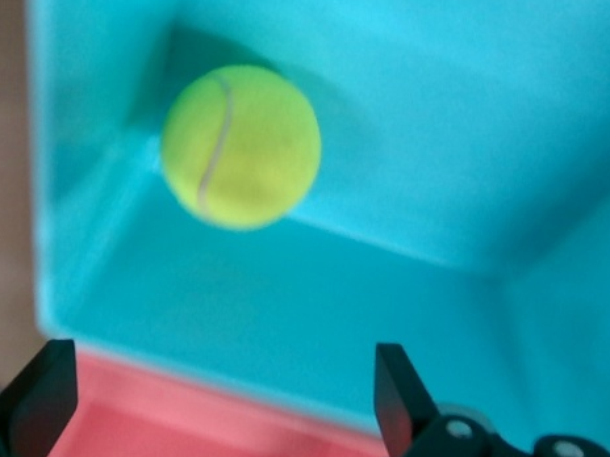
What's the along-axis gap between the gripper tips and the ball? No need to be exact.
The along-axis distance from the fingertips to the ball works out to 7cm.
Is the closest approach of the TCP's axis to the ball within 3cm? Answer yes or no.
No.
